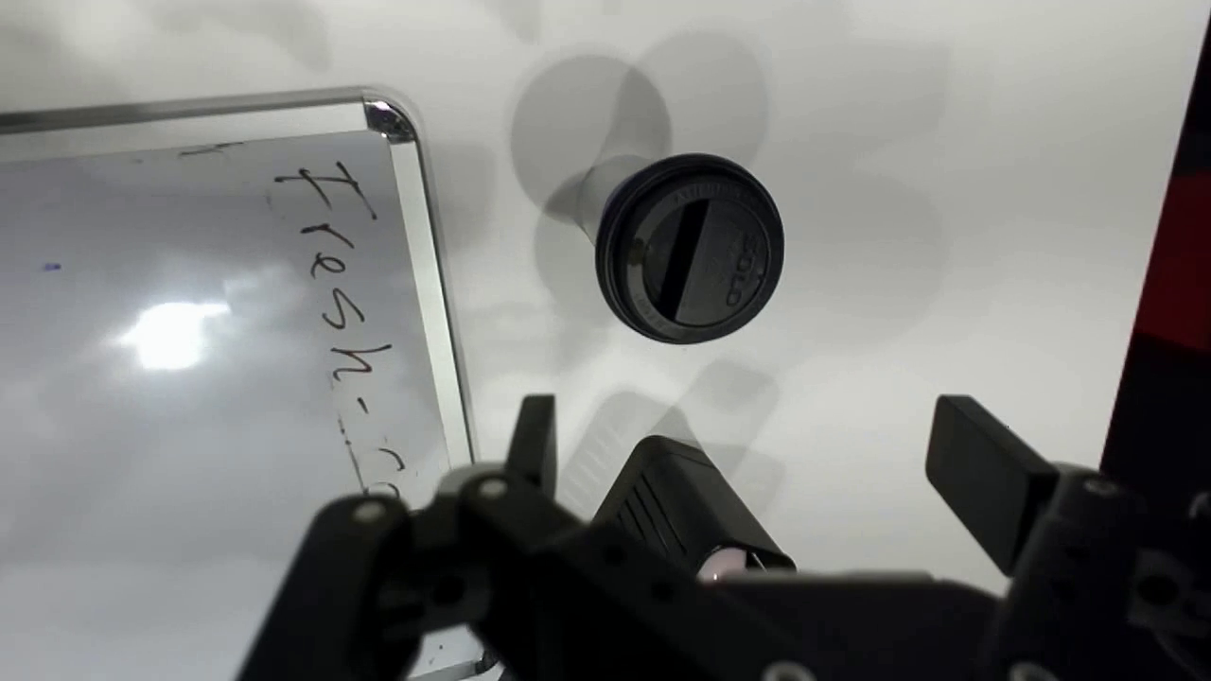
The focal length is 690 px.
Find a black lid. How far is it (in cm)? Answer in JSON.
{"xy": [692, 244], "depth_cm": 26.9}
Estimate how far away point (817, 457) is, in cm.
47.8
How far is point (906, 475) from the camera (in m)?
0.511
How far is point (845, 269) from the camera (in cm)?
42.0
